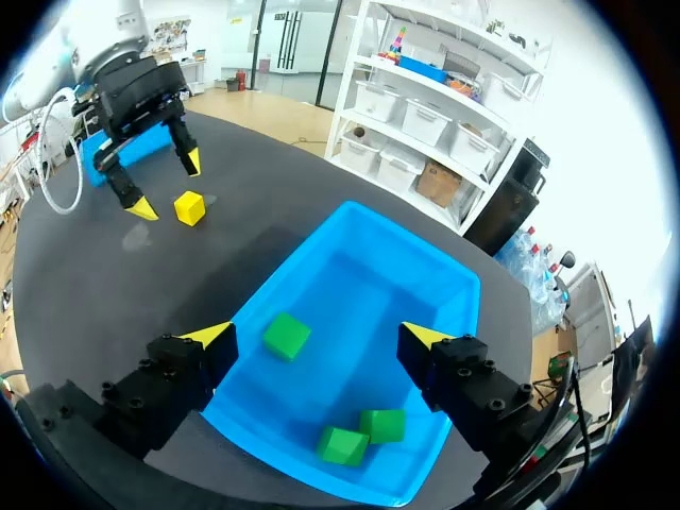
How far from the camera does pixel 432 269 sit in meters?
0.22

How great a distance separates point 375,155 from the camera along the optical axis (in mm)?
1402

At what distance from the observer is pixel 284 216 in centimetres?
29.9

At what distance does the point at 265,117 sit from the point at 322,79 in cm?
106.9

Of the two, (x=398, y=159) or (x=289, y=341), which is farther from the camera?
(x=398, y=159)

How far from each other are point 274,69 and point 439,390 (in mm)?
3901

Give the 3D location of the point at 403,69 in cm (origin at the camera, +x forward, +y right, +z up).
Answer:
(91.4, 42.9, 101.2)

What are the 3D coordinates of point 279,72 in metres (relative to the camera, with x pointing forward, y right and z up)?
(2.637, -0.730, 2.725)

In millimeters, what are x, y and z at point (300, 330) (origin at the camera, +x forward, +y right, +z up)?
(181, -23, -70)

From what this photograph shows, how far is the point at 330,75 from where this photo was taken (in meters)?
2.44

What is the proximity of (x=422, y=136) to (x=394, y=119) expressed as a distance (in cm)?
27.4

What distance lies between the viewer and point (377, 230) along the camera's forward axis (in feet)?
0.74

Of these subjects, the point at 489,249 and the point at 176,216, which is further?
the point at 489,249

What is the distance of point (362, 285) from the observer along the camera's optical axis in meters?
0.25

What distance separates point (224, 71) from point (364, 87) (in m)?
3.22

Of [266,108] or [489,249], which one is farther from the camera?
[266,108]

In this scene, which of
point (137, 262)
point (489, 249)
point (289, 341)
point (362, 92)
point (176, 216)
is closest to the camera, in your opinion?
point (289, 341)

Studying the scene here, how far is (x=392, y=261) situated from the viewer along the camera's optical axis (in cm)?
23.9

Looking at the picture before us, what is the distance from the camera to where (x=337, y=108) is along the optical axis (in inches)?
50.09

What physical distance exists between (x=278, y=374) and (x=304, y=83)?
3.58 meters

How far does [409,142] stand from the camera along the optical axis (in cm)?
116.8

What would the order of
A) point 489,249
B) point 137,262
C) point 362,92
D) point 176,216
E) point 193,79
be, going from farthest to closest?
point 193,79 > point 489,249 > point 362,92 > point 176,216 > point 137,262

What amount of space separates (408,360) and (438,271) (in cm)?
14.9
